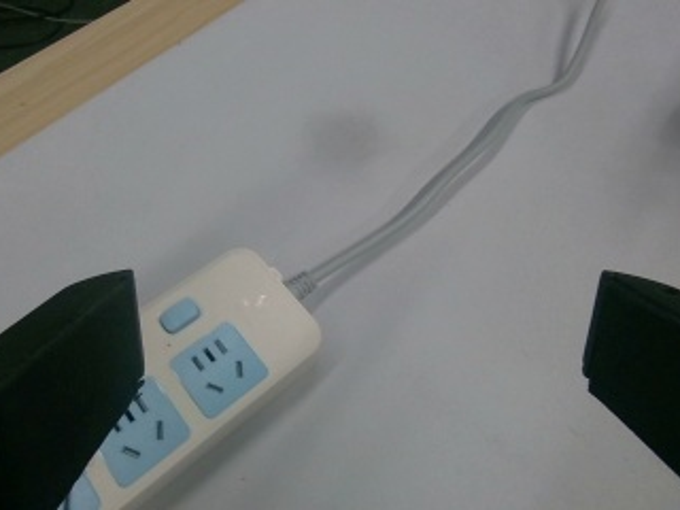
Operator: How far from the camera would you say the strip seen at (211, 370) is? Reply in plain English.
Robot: 20.8 centimetres from the camera.
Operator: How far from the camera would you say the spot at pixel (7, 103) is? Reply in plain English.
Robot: 33.3 centimetres from the camera.
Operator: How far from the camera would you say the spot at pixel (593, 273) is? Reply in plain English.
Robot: 29.1 centimetres from the camera.
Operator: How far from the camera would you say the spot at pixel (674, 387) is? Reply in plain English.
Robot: 7.1 centimetres from the camera.
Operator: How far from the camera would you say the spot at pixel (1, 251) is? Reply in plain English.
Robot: 25.6 centimetres from the camera.
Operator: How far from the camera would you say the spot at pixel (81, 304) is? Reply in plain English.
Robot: 7.1 centimetres from the camera.
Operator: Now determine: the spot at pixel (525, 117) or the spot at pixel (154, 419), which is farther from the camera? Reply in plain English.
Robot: The spot at pixel (525, 117) is more distant.
